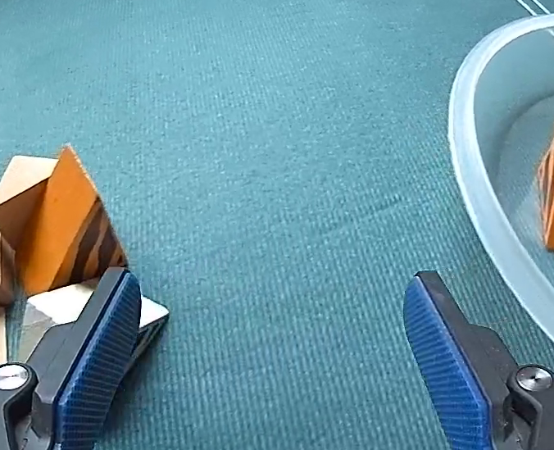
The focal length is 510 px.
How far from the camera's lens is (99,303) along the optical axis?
0.334 ft

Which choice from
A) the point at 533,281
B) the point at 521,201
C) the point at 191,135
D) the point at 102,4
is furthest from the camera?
the point at 102,4

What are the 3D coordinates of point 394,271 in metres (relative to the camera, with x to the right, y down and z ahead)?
(0.043, 0.018, 0.184)

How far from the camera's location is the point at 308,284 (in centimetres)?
18.2

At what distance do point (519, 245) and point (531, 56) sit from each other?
133 mm

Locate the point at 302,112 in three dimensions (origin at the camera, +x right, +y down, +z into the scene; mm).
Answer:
(12, -52, 230)

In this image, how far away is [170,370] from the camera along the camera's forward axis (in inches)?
6.41

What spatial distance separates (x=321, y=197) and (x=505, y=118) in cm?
10.2

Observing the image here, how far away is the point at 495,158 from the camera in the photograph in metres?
0.21

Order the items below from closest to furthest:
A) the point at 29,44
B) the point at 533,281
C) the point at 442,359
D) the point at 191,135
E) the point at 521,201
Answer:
the point at 442,359 → the point at 533,281 → the point at 521,201 → the point at 191,135 → the point at 29,44

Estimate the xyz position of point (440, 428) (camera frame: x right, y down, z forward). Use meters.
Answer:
(0.053, 0.068, 0.150)

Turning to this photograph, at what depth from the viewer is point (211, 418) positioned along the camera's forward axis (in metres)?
0.15

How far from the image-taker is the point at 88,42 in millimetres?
263

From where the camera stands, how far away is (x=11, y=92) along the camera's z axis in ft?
0.79

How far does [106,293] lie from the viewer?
10.5 cm

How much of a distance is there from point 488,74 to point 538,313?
0.386ft

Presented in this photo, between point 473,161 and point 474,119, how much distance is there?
0.077 feet

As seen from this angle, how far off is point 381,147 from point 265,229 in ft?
0.21

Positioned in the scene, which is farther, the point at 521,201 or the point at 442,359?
the point at 521,201

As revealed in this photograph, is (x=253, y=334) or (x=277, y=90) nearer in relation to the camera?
(x=253, y=334)

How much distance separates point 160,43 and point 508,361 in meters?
0.24

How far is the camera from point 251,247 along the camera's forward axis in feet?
0.62

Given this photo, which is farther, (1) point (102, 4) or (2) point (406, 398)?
(1) point (102, 4)
